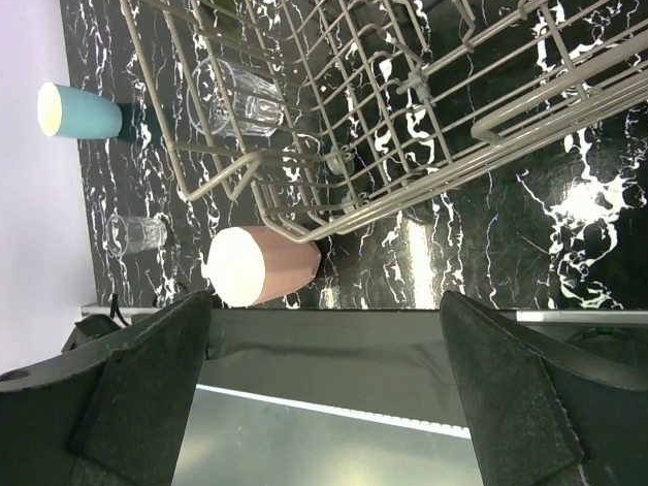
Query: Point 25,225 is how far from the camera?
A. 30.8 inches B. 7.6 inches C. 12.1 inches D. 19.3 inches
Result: A
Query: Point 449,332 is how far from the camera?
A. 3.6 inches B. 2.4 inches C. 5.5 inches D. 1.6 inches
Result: C
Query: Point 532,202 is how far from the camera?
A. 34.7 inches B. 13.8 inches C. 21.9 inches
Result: B
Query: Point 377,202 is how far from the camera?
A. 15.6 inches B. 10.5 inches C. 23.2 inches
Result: B
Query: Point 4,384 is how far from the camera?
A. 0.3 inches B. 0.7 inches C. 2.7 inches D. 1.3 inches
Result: C
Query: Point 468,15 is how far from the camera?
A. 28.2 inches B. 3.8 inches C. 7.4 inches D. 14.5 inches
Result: D
